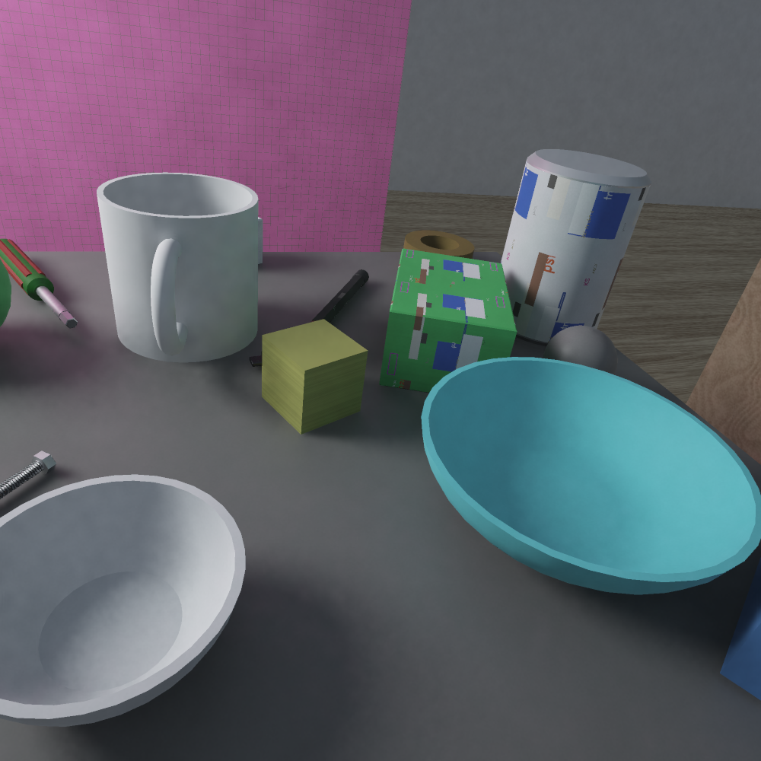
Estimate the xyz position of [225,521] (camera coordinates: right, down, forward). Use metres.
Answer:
(-0.049, 0.045, 0.180)

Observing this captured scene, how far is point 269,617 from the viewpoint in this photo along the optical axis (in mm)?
187

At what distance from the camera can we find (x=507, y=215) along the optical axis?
11.040 ft

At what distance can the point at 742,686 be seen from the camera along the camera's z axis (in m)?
0.184

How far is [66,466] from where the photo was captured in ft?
0.760

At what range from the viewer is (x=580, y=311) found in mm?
356

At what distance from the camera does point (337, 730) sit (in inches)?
6.31

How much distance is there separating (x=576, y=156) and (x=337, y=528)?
274mm

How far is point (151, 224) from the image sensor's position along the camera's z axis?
26.4 centimetres

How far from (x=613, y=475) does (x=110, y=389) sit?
0.803 feet

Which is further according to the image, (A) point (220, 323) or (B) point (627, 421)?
(A) point (220, 323)

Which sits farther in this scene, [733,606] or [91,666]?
[733,606]

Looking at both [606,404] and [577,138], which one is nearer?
[606,404]

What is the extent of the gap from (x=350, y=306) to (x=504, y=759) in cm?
28.3

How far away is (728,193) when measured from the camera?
4.239m

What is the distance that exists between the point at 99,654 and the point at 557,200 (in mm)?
304

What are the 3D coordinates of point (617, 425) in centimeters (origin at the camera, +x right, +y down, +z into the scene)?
(11.5, 2.2, 27.5)
